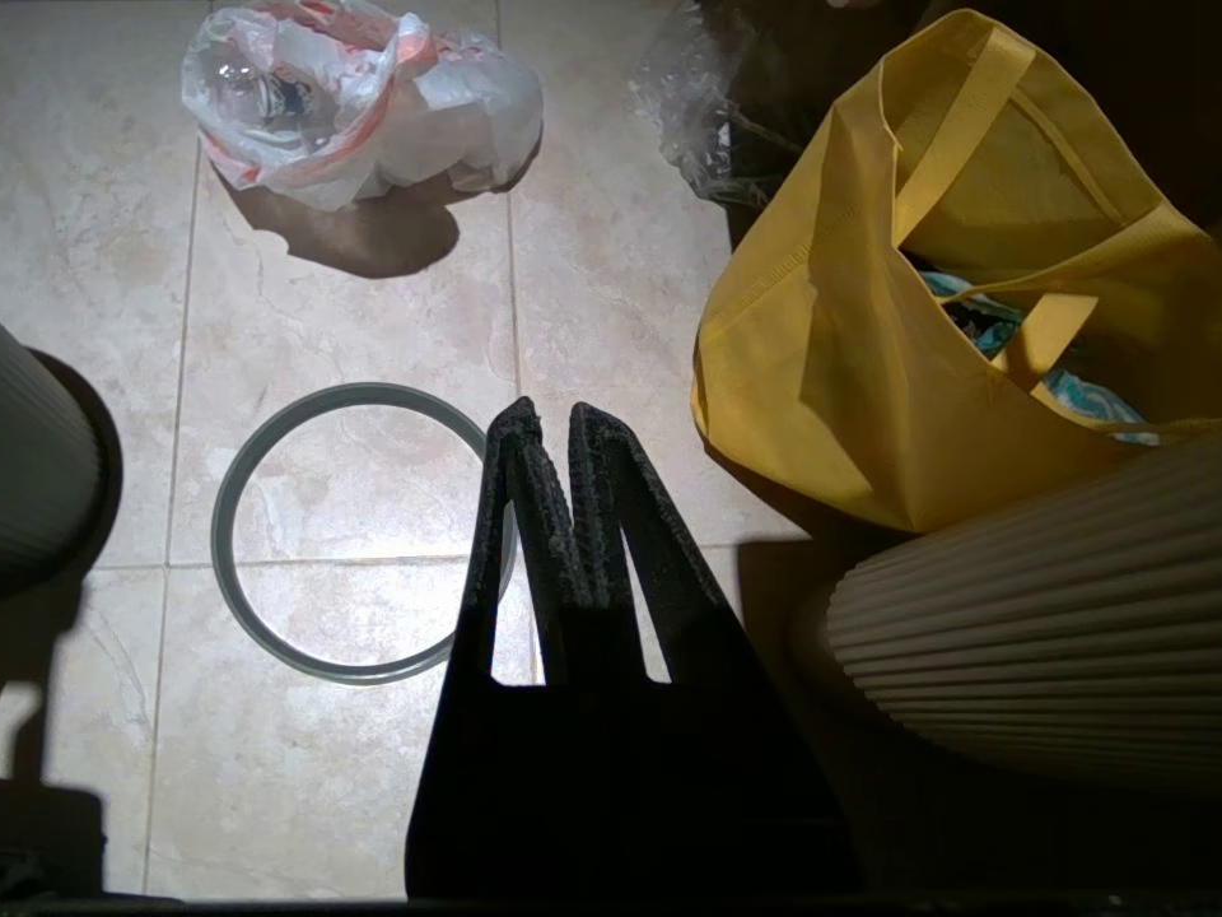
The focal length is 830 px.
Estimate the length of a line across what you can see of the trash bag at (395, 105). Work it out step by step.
True size ~ 38.0 cm
Opposite edges: (186, 105), (541, 105)
Apparent size = 541 - 186 = 355 px
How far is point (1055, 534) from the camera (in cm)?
46.5
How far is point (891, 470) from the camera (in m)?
0.728
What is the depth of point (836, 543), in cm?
89.6
